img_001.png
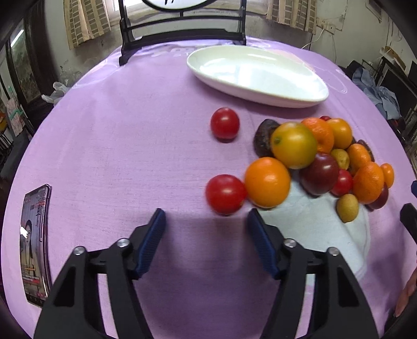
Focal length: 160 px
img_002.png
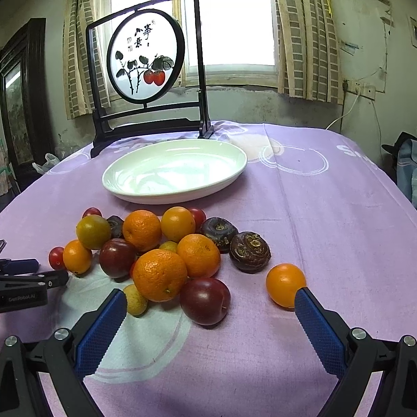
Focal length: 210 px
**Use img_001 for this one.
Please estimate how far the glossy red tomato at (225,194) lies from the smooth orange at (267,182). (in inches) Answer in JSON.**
{"estimate_in": 1.2}

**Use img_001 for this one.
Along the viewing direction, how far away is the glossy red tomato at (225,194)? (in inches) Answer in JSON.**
{"estimate_in": 4.2}

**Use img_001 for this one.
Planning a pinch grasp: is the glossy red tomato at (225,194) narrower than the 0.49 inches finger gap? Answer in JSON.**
{"estimate": false}

